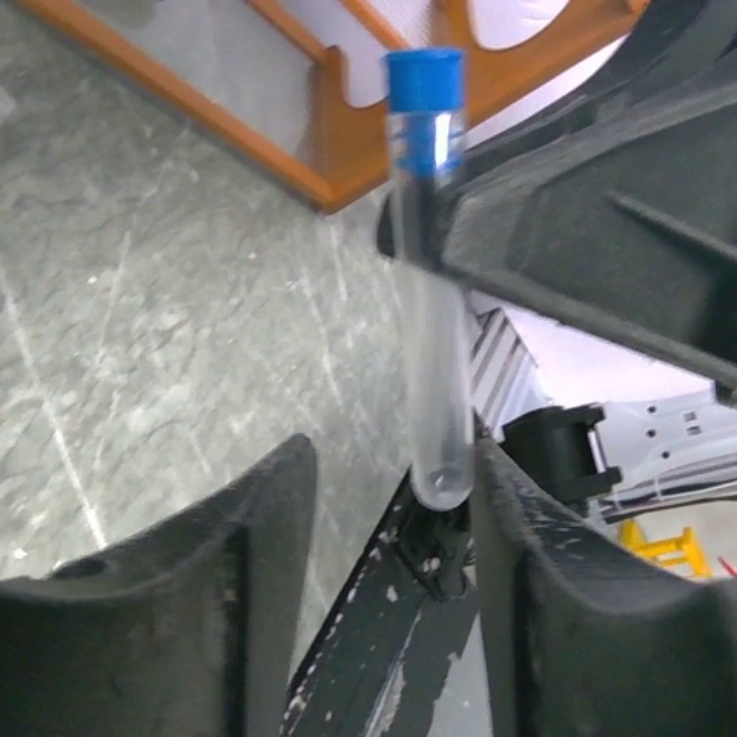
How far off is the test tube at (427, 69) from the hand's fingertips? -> 8 centimeters.
